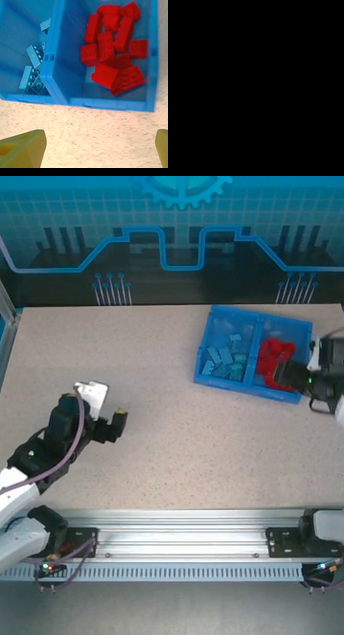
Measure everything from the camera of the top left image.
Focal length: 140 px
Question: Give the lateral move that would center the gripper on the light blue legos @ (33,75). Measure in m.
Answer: Roughly 0.153 m to the left.

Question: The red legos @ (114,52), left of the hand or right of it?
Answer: Right, judging by the image.

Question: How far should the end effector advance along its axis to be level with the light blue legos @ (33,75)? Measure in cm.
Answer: 22.5 cm.

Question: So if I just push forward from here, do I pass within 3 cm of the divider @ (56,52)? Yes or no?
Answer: no

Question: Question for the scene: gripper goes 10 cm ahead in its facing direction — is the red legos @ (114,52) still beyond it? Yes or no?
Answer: yes

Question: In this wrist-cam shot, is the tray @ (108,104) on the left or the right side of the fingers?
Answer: Right, I think.

